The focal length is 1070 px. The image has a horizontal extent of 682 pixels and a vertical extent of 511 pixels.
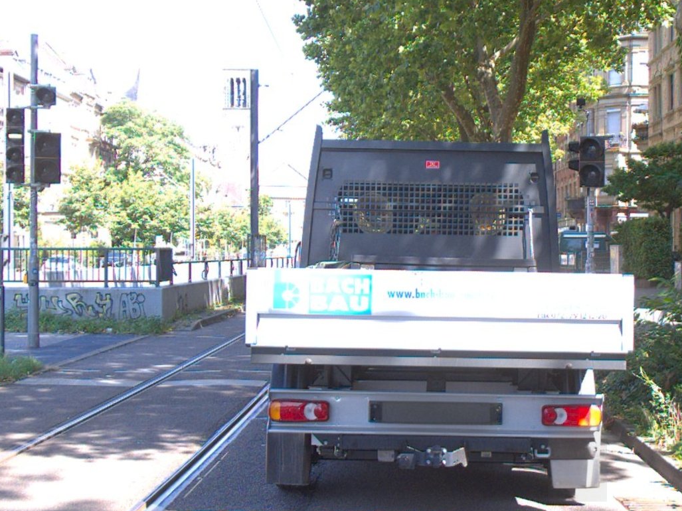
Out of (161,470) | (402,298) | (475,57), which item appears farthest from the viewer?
(475,57)

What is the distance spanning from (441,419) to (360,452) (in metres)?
0.90

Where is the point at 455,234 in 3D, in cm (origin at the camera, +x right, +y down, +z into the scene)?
(87, -15, 809)

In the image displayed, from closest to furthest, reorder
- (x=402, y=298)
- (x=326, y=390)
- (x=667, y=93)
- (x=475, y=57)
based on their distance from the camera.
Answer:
(x=402, y=298) → (x=326, y=390) → (x=475, y=57) → (x=667, y=93)

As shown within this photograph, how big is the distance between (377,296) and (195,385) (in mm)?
6854

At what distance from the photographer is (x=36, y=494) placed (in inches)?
269

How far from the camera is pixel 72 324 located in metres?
20.0

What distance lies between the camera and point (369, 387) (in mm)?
7013

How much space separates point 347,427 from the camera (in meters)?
6.17

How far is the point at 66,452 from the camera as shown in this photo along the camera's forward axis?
8.24m

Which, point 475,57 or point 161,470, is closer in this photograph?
point 161,470

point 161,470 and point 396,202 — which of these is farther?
point 396,202

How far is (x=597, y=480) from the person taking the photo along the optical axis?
637 cm

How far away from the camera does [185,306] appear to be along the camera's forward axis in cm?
2269

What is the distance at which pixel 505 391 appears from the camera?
6.95 meters

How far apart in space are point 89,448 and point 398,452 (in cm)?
273

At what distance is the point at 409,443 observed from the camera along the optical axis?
6.10m

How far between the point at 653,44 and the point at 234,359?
52872mm

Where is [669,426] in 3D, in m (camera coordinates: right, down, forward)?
(2.55, 1.27, 8.18)

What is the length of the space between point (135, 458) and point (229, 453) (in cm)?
69

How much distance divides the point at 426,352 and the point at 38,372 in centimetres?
874

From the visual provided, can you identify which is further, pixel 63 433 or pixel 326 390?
pixel 63 433

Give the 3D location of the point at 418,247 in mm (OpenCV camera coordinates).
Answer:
(588, -55, 8129)
